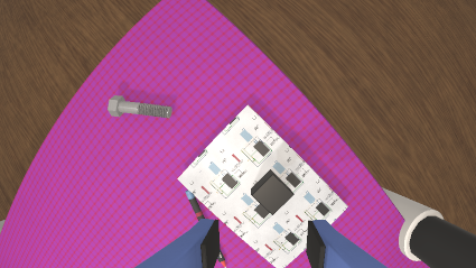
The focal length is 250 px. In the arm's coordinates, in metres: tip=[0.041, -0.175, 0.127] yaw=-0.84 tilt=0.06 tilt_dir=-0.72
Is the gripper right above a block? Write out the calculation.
Block: pixel (271, 192)
Where the gripper would land: (255, 181)
Gap right in the picture ≈ 0.017 m
Gap up in the picture ≈ -0.006 m
Picture right, in the arm's axes = (cos(yaw), sin(yaw)) = (cos(-0.84), sin(-0.84)) = (0.667, -0.745)
Picture up, in the arm's axes = (-sin(yaw), cos(yaw)) = (0.745, 0.667)
Move = gap right × picture right + gap up × picture up = 0.017 × (0.667, -0.745) + (-0.006) × (0.745, 0.667) = (0.007, -0.017) m
Goal = tip + move = (0.041, -0.175) + (0.007, -0.017) = (0.048, -0.192) m
Length of the move = √(0.007² + (-0.017)²) = 0.018 m
Lined up (within 0.02 m)? 0.018 < 0.02, so yes
